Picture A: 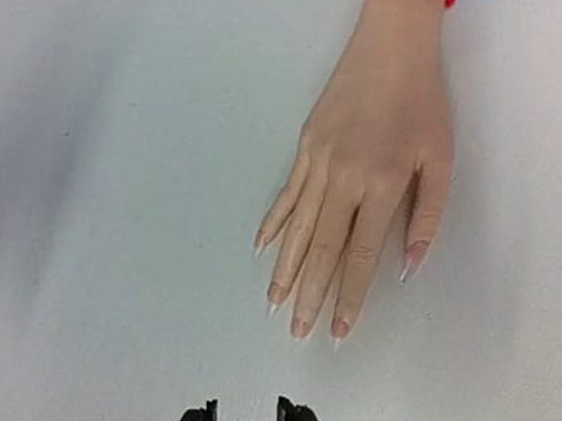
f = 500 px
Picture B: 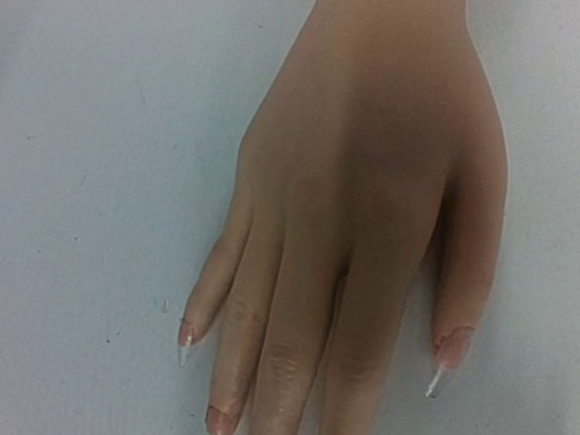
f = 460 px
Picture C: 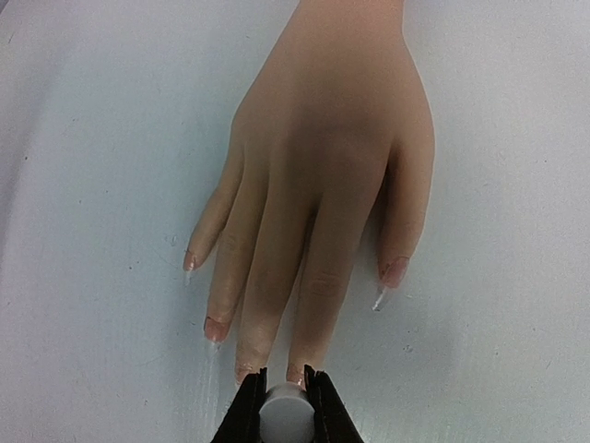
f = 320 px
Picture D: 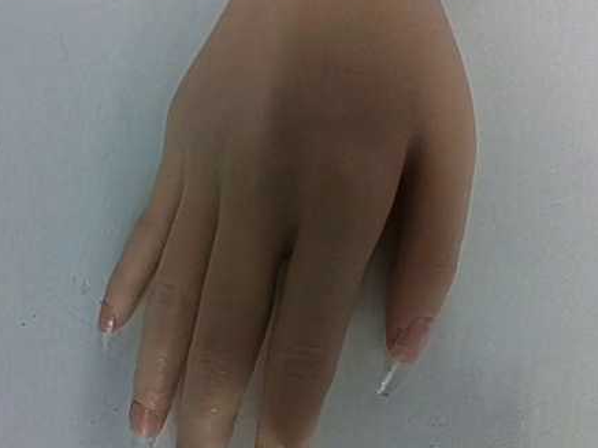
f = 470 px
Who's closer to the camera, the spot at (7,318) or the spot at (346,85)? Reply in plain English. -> That's the spot at (346,85).
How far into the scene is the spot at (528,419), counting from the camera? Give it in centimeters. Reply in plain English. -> It's 11.8 centimeters away.
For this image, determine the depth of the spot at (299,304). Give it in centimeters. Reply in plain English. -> 11.1 centimeters.
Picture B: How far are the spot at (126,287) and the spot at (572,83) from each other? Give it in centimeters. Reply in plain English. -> About 19.2 centimeters.
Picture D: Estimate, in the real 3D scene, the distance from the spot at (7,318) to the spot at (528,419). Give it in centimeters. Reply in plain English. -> My estimate is 17.9 centimeters.
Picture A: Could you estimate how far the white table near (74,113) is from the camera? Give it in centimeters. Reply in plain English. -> It's about 36.9 centimeters away.
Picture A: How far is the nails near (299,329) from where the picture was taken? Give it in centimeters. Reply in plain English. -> Looks like 26.3 centimeters.
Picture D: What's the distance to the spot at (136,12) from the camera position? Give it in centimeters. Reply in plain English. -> Roughly 16.7 centimeters.
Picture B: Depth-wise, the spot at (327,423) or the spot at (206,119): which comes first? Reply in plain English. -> The spot at (327,423) is closer.
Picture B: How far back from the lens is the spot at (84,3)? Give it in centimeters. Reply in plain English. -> The spot at (84,3) sits about 24.3 centimeters away.
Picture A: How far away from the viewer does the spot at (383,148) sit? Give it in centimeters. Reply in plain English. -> Around 25.4 centimeters.
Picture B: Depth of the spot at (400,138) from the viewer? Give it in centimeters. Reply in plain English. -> I'd say 12.6 centimeters.
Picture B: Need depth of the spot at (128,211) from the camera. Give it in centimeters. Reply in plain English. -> Roughly 18.6 centimeters.
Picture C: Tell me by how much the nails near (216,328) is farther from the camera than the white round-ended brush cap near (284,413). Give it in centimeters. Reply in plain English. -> By about 6.0 centimeters.
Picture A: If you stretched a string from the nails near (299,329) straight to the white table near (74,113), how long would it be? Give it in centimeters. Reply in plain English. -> approx 24.8 centimeters
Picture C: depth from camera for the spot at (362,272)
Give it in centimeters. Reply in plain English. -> Looks like 13.2 centimeters.
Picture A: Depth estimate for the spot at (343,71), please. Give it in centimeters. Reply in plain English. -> 27.2 centimeters or so.
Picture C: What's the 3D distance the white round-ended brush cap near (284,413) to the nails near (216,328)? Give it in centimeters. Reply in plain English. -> It's about 6.8 centimeters.
